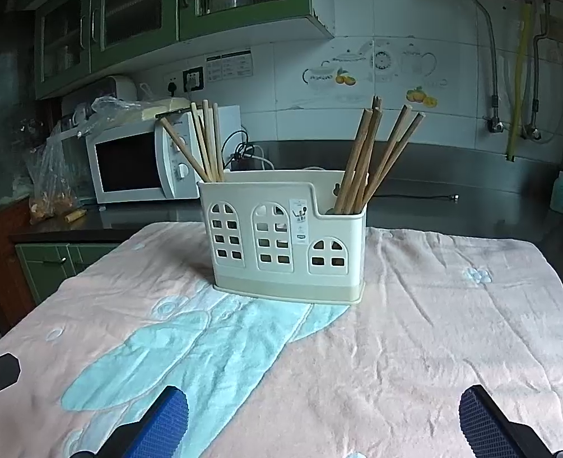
Which has more distance from the camera: pixel (187, 183) or pixel (210, 399)? Reply in plain English. Pixel (187, 183) is further away.
What's the 3D distance pixel (98, 373) to pixel (77, 126)? Reply in plain English. About 119.7 cm, straight-line.
Of the two, pixel (268, 7) and pixel (98, 373), which one is farther back? Reply in plain English. The more distant is pixel (268, 7).
Any idea how far pixel (187, 183) is from pixel (445, 317)? Reply in plain English. Around 75.2 cm, point to point.
From the camera's point of view, which is nearer: pixel (445, 317) or pixel (77, 126)? Reply in plain English. Pixel (445, 317) is nearer the lens.
Could you check if pixel (310, 151) is closer to the camera than 50 cm? (Y/N) N
Determine the distance from pixel (310, 151) to pixel (210, 399). Reply in plain English. I'd say 97.4 cm.
